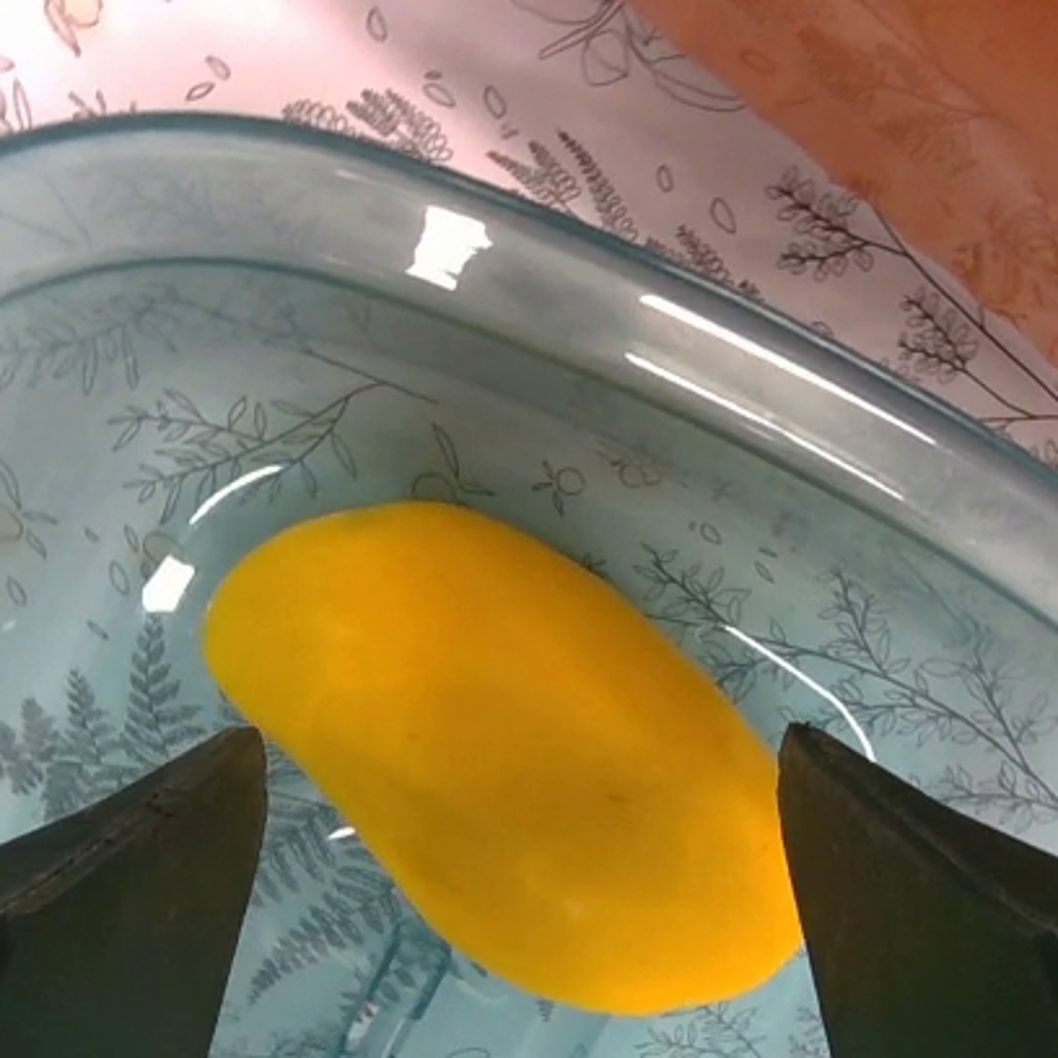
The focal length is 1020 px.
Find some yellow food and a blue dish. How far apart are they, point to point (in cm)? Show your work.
Yellow food: pixel (561, 789), depth ≈ 15.6 cm
Blue dish: pixel (99, 353), depth ≈ 19.5 cm
Gap in the image plane ≈ 11.7 cm
Depth gap = 19.5 − 15.6 = 3.9 cm
Total distance = √(gap in the image plane² + depth gap²) = √(11.7² + 3.9²) = 12.3 cm
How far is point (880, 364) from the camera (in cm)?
20.1
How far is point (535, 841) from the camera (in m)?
0.156
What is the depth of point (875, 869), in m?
0.107
